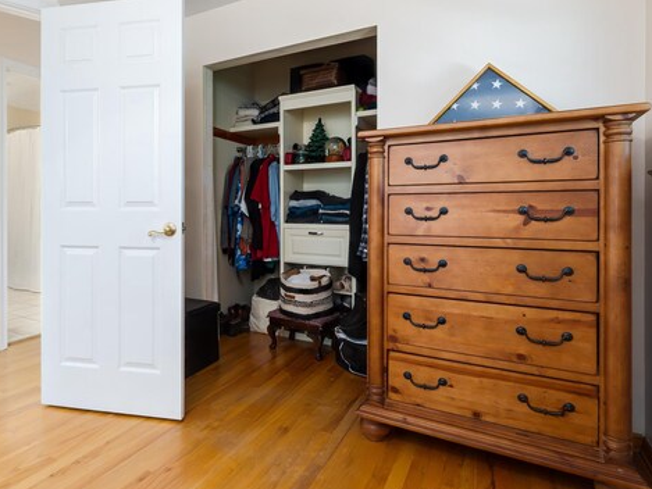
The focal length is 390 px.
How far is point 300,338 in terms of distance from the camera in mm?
3164

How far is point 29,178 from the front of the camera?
4.49 meters

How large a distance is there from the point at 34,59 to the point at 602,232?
3.76 meters

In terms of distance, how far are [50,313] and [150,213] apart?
0.76 meters

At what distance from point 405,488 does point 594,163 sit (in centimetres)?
130

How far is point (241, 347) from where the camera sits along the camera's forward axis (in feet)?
9.53

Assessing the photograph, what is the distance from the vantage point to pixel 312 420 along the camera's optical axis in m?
1.94

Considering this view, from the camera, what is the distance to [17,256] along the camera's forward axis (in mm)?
4633

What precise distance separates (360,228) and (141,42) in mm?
1587

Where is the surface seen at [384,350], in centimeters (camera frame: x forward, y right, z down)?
(174, 24, 45)

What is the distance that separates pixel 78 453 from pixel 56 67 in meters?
1.81

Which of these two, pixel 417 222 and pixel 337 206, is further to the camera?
pixel 337 206

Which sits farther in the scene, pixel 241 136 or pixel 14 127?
pixel 14 127

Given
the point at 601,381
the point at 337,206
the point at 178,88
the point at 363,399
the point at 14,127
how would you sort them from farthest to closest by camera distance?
the point at 14,127 > the point at 337,206 > the point at 363,399 > the point at 178,88 > the point at 601,381

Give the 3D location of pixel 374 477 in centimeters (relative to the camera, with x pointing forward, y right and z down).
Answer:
(154, 17, 86)

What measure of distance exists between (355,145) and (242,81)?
1500mm

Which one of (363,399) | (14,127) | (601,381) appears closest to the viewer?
(601,381)

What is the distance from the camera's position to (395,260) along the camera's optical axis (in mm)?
1705

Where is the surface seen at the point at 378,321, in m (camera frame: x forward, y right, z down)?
(1.74, 0.21, 0.33)

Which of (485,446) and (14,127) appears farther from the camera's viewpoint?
(14,127)

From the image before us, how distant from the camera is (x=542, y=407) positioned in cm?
152

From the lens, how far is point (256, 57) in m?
2.72

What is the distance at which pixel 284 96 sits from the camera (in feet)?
9.77
